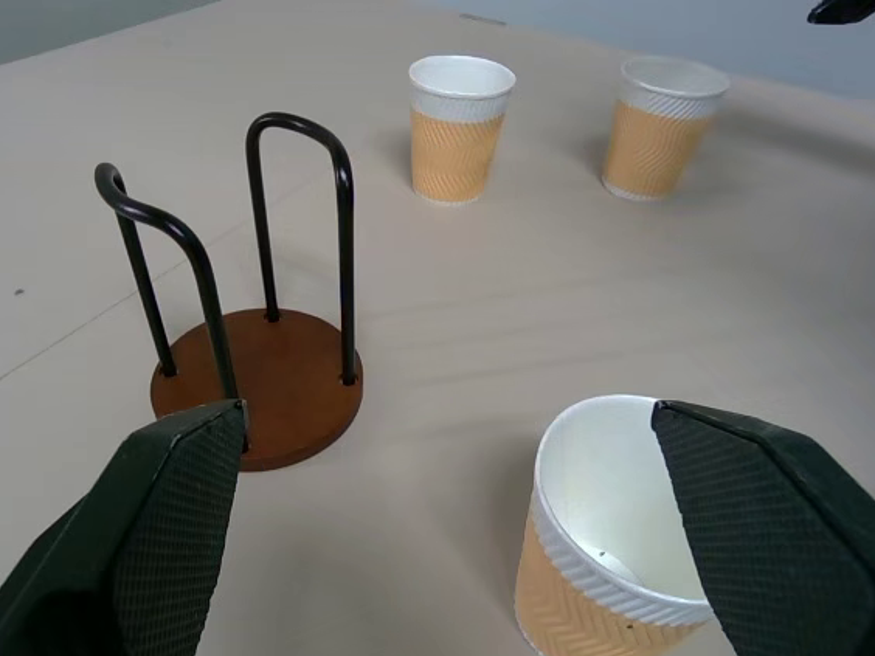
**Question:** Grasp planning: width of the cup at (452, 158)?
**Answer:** About 5.9 cm.

